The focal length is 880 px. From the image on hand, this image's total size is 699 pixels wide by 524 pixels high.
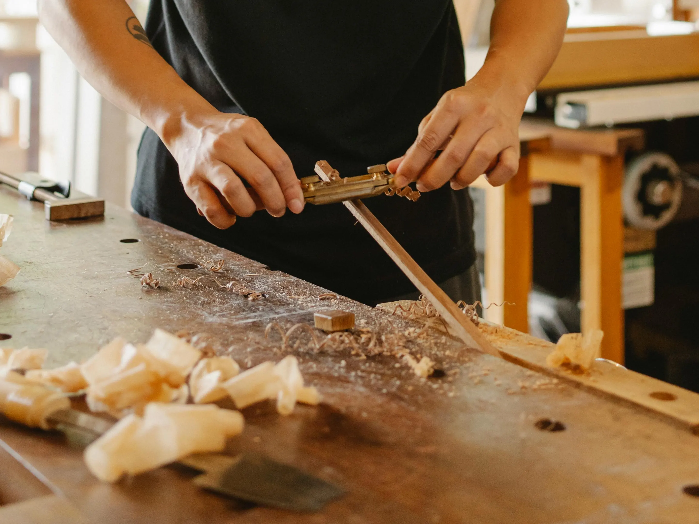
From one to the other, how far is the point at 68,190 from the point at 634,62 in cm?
150

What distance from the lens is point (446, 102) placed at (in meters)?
1.08

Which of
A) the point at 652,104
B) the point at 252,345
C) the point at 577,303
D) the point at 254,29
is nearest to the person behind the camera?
the point at 252,345

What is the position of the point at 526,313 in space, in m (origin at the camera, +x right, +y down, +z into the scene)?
(0.42, 0.12, 2.08)

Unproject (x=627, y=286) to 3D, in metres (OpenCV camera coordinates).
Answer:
(0.73, 0.07, 2.27)

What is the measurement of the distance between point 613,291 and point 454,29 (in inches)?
39.7

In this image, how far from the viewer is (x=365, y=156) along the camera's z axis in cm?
130

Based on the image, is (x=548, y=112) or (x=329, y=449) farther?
(x=548, y=112)

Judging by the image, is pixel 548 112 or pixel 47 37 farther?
pixel 47 37

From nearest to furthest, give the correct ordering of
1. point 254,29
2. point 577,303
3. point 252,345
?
point 252,345 < point 254,29 < point 577,303

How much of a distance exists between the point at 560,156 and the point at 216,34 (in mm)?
1223

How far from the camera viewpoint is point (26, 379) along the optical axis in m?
0.74

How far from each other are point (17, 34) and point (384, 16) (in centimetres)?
199

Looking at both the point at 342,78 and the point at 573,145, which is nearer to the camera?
the point at 342,78

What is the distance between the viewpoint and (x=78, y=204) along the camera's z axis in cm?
139

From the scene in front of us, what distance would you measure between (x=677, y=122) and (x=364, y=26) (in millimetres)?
1304

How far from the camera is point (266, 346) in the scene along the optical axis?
0.86 metres

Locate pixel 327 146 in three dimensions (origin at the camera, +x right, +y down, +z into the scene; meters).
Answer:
(-0.03, -0.17, 1.30)

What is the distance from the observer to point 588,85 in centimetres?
217

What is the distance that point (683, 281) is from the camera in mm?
2394

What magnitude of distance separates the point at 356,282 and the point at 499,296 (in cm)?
92

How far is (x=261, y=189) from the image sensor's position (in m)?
1.01

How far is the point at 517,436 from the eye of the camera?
67cm
